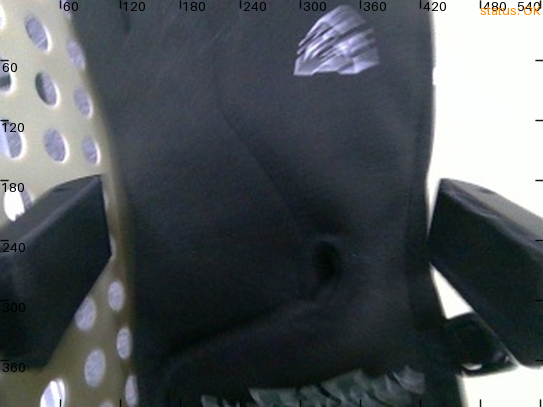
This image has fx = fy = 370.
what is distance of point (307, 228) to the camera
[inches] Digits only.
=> 3.6
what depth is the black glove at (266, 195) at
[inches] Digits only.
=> 3.7
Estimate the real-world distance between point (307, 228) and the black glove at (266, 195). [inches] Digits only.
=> 0.5
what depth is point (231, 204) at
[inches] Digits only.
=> 3.7
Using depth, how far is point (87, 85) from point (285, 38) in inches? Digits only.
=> 2.2
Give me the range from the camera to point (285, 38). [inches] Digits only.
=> 3.4
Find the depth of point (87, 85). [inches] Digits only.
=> 3.9
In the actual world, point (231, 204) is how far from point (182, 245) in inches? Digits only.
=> 0.7
